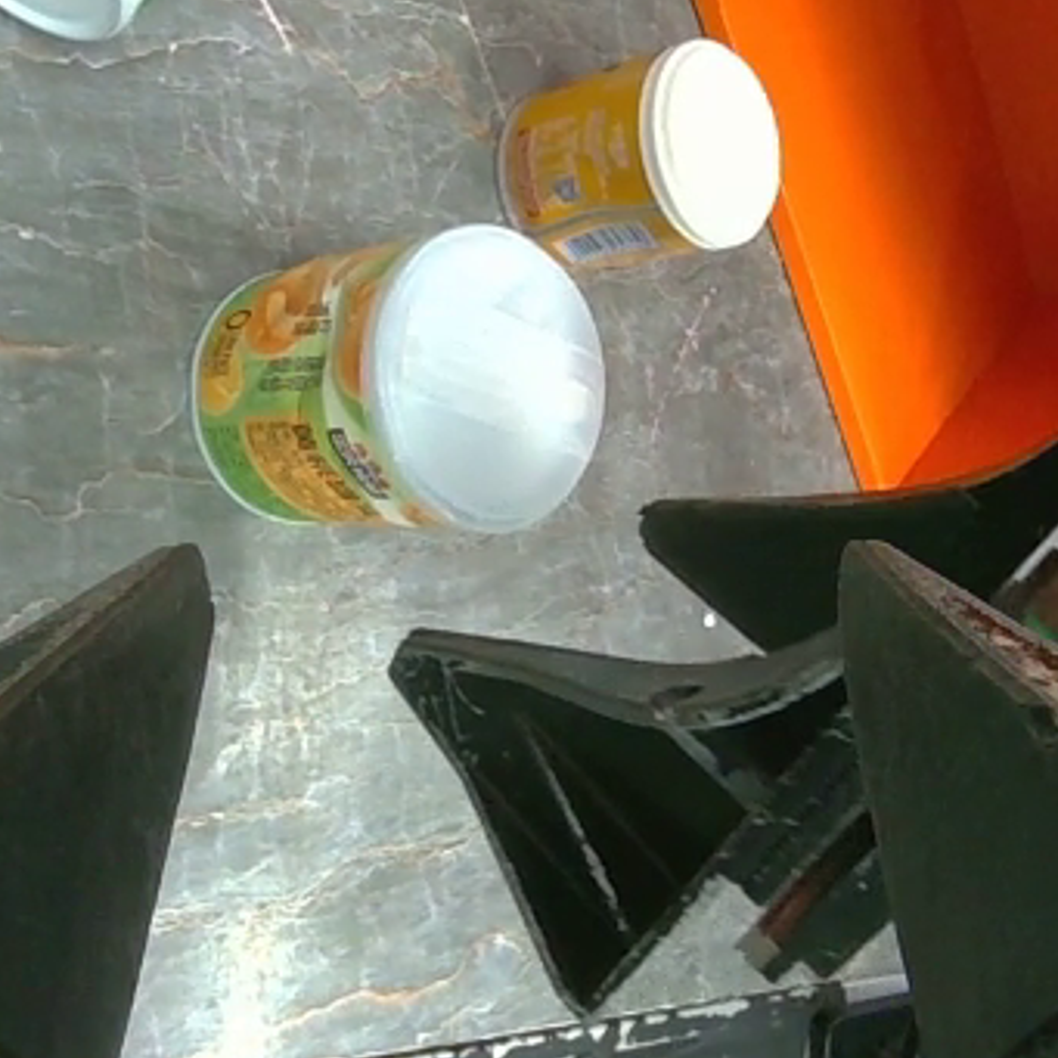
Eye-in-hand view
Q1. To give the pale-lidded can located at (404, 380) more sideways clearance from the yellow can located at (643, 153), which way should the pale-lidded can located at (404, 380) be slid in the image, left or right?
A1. left

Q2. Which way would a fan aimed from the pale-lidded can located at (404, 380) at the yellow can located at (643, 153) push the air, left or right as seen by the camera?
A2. right

